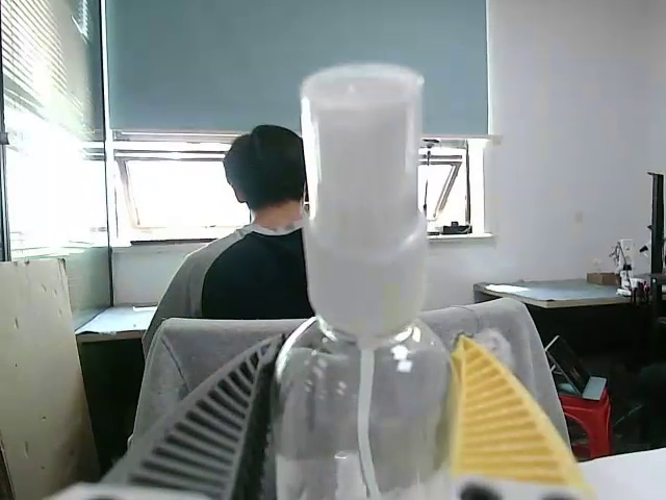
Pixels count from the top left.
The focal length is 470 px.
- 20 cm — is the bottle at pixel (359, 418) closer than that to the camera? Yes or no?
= yes
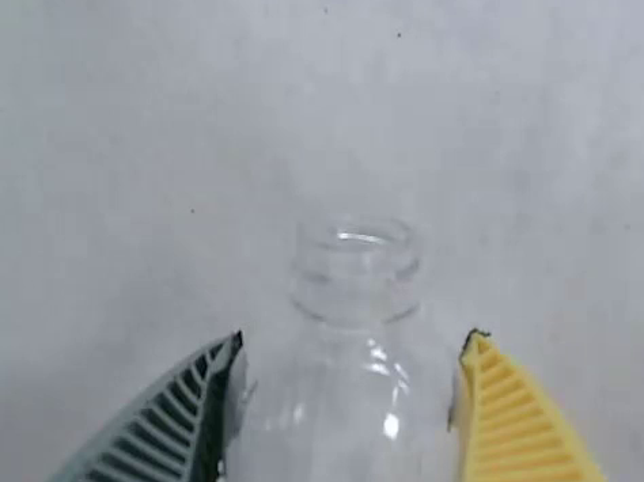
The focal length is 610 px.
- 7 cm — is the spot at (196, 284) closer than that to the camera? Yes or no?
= no
